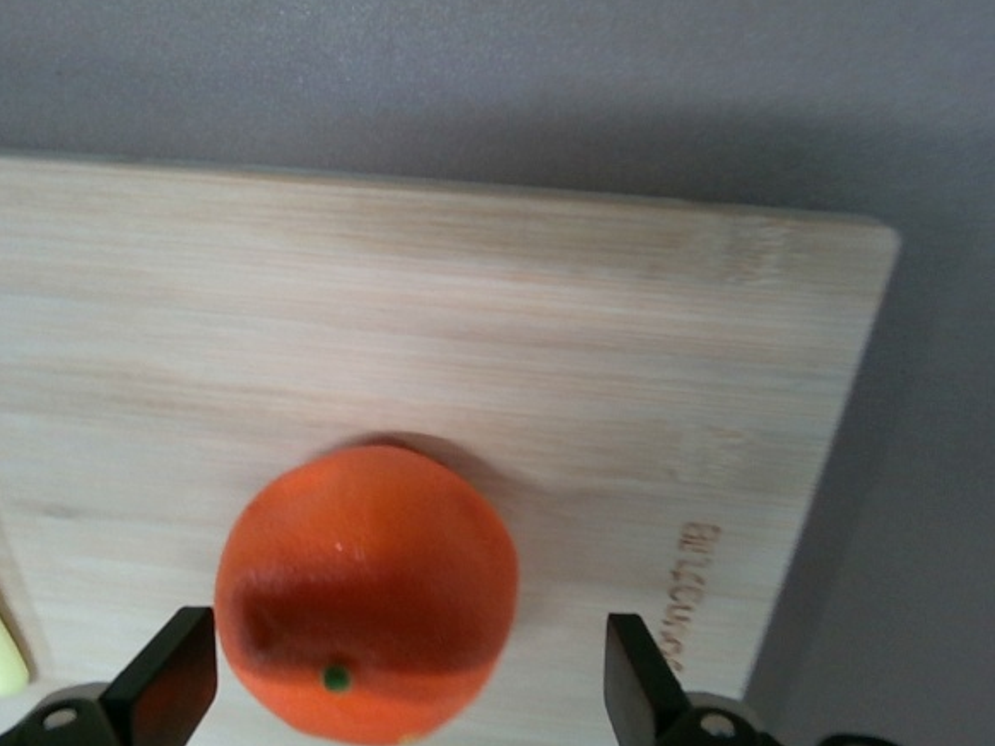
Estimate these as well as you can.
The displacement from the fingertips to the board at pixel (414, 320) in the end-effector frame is 0 cm to the right, 8 cm up and 1 cm forward.
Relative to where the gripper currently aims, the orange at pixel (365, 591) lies 1 cm to the left and 2 cm up.
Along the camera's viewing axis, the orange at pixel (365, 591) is 15 cm out.
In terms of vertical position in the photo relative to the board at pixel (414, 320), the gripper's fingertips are further down.
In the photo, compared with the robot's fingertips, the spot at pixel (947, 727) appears lower.
